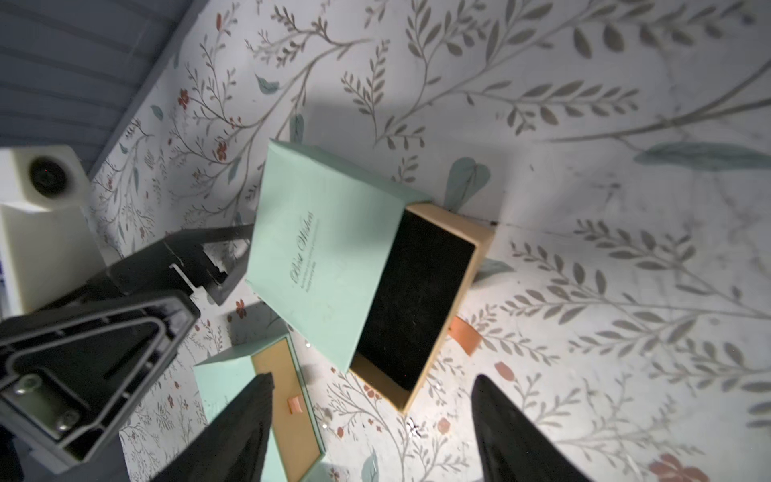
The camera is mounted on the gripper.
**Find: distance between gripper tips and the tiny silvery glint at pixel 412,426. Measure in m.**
around 0.092 meters

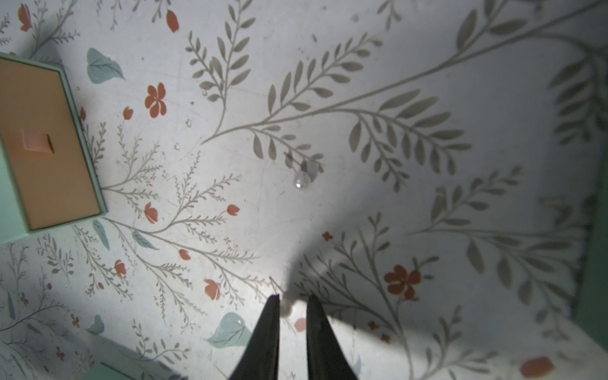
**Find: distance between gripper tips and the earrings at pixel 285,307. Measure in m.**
around 0.011 meters

